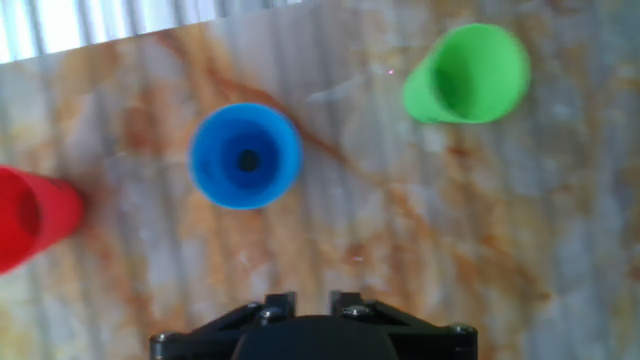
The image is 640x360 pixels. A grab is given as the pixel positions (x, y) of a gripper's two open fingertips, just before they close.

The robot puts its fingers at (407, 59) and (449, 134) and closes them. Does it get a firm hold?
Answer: Yes

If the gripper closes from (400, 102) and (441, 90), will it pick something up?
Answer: Yes

